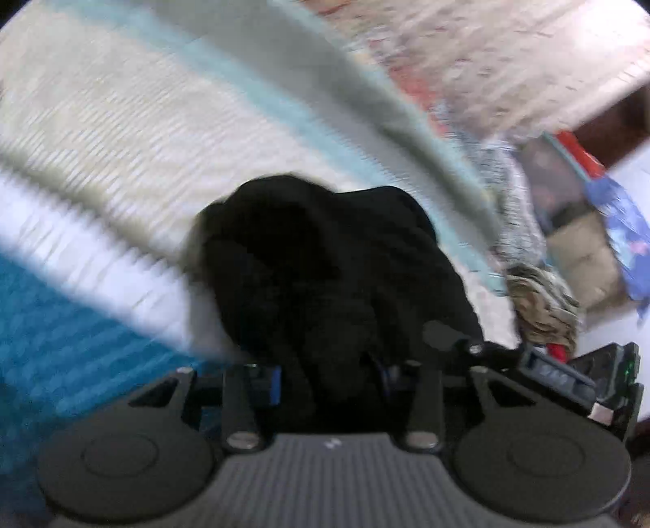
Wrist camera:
Question: How far is pixel <94, 286> from me, looking through this camera? A rough figure will do.
Answer: From where the picture was taken, pixel <94, 286> is about 5 inches away.

Question: camera distance: pixel <238, 493> less than pixel <96, 299>? Yes or no?
Answer: yes

Question: What distance separates pixel <148, 158> from the camera? A rough figure will do.
Answer: The camera depth at pixel <148, 158> is 7 inches.

Question: Depth comparison between pixel <115, 263> and pixel <506, 320>: which is farther?
Answer: As for pixel <115, 263> and pixel <506, 320>, the farther away is pixel <506, 320>.

Question: How far back from the lens is pixel <526, 295>? A rough figure will do.
Answer: From the viewpoint of this photo, pixel <526, 295> is 26 inches away.

Question: Report the point-to-point distance between pixel <115, 263> and pixel <526, 295>. A rough figure will do.
Answer: The actual distance between pixel <115, 263> and pixel <526, 295> is close to 32 inches.

